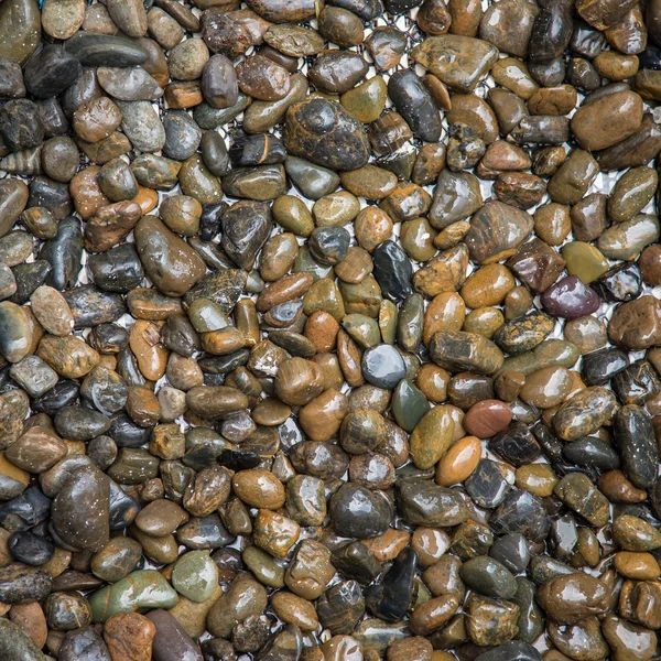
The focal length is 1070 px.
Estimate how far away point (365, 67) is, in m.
0.64
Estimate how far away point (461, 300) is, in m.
0.65
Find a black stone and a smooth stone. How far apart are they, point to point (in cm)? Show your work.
Black stone: pixel (637, 445), depth ~ 62.9 cm
Smooth stone: pixel (132, 595), depth ~ 60.1 cm
Gap in the image plane ~ 30.2 cm
Depth gap = 62.9 - 60.1 = 2.8 cm
Total distance = sqrt(gap in the image plane**2 + depth gap**2) = sqrt(30.2**2 + 2.8**2) = 30.3 cm
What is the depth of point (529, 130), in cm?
64.5
